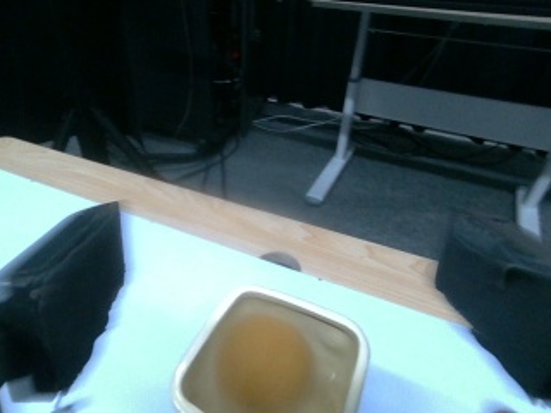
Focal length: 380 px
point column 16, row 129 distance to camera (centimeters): 132.0
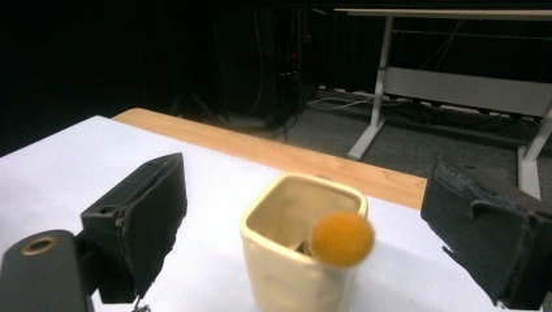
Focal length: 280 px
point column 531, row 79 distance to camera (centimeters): 154.3
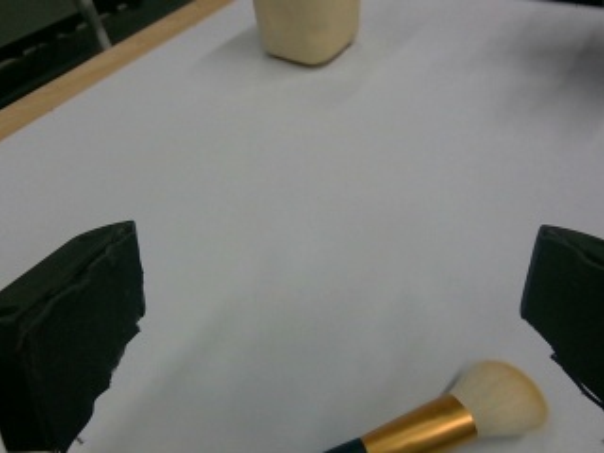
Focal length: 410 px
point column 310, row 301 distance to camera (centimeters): 23.3
